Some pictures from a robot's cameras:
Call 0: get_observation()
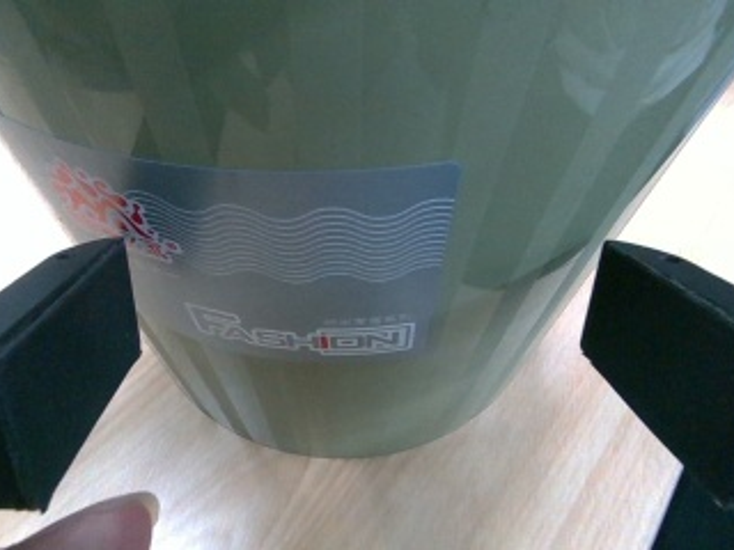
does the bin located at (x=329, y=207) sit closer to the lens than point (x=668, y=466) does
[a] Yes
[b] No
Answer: a
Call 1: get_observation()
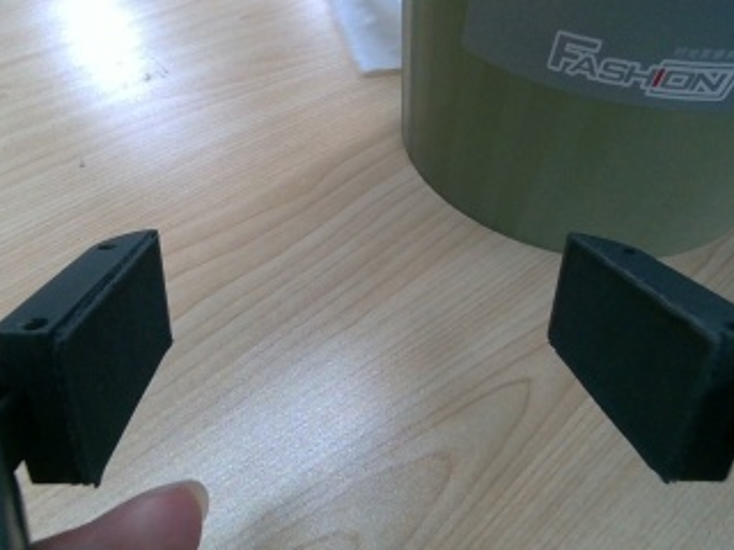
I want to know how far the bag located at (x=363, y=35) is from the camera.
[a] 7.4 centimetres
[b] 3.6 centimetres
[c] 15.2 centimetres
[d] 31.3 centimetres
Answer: d
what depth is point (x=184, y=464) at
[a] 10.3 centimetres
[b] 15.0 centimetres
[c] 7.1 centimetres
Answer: b
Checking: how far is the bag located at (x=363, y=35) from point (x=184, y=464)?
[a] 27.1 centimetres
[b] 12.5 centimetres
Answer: a
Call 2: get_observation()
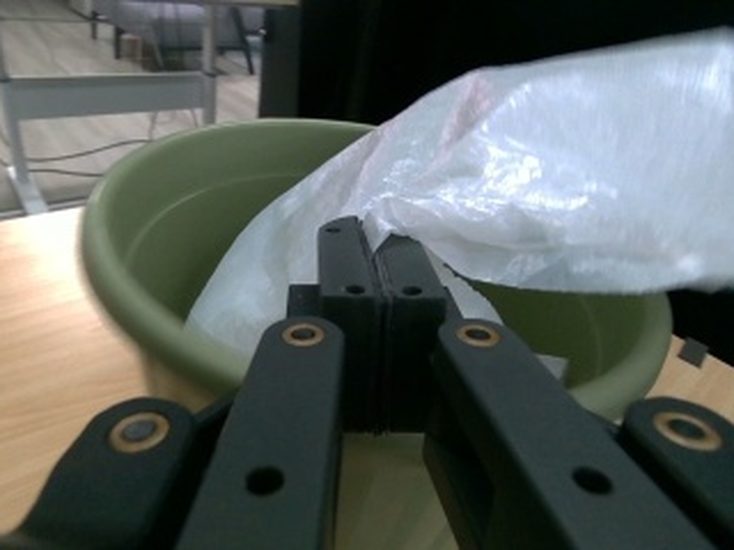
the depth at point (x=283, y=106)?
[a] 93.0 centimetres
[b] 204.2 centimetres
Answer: b
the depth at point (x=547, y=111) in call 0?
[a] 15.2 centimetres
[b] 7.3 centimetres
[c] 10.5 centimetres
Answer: b
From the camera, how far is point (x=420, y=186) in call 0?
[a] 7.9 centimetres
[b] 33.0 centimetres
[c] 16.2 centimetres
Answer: a
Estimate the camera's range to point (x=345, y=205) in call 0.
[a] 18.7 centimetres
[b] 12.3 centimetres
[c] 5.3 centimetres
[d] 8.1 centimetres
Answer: d
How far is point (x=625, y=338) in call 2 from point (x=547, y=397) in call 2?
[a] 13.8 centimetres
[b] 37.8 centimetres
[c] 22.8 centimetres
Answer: a
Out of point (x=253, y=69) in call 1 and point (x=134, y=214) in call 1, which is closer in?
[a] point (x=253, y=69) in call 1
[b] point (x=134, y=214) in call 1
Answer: b
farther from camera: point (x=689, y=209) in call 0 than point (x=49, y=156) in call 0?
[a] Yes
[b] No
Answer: a
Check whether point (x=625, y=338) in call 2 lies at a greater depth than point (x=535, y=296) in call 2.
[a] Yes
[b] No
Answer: b
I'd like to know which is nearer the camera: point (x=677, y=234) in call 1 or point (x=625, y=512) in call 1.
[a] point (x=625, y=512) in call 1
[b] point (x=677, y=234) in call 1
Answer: a
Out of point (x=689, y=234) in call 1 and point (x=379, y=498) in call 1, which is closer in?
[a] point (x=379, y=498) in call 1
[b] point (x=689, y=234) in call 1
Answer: a
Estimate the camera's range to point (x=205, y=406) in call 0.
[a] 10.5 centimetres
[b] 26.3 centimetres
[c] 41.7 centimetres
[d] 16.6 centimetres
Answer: d
